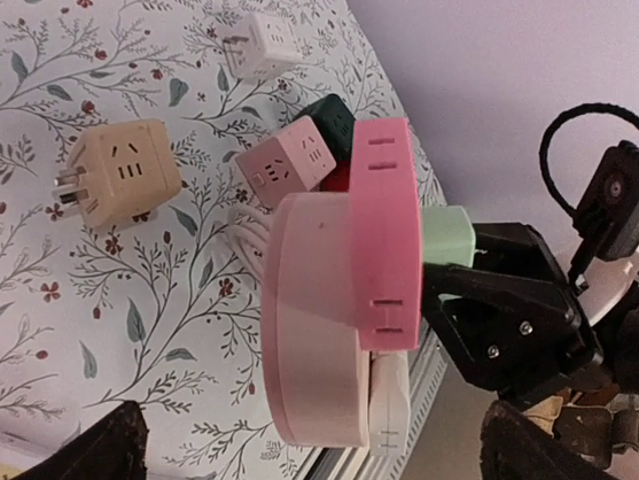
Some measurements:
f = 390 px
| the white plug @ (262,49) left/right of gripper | Left |
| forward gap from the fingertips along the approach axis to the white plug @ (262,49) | 325 millimeters |
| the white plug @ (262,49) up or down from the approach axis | Up |
